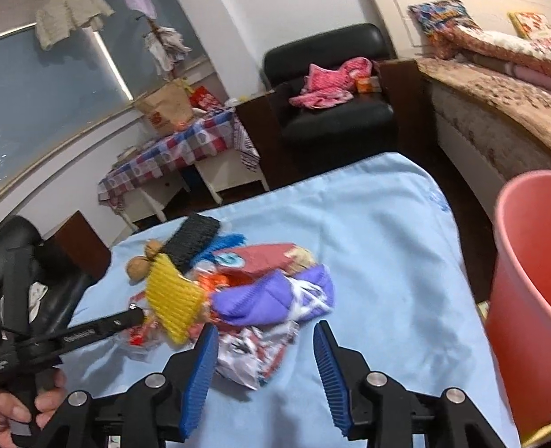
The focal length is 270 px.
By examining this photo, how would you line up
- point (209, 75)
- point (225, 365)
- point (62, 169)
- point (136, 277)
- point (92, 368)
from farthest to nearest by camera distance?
point (209, 75) > point (62, 169) > point (136, 277) > point (92, 368) > point (225, 365)

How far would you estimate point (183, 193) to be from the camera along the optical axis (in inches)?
86.08

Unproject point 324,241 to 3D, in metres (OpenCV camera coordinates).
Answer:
(0.050, 0.018, 0.275)

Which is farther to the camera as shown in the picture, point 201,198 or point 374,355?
point 201,198

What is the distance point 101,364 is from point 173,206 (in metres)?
1.934

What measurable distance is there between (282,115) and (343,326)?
1.290 m

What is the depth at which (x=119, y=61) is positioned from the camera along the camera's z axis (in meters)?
1.899

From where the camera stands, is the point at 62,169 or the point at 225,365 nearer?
the point at 225,365

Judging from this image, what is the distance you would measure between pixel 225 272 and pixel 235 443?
140mm

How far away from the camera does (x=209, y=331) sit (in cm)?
10.5

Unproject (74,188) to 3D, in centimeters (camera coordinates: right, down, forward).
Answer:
(-147.5, -31.6, 160.4)

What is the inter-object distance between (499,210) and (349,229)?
15.3 centimetres

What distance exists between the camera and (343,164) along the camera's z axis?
130.2 cm

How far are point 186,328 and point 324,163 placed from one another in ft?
4.011

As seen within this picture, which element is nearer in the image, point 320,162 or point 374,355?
point 374,355

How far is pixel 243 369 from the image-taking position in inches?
5.92

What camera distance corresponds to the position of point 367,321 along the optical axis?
0.604ft

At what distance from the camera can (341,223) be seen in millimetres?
286

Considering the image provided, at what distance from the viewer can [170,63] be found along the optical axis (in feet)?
5.308

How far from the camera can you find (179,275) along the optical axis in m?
0.234

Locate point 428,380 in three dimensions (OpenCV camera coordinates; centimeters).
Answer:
(9.5, 9.1, 12.5)

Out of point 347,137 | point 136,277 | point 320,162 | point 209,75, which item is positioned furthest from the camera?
point 209,75

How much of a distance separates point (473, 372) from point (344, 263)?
0.150 meters
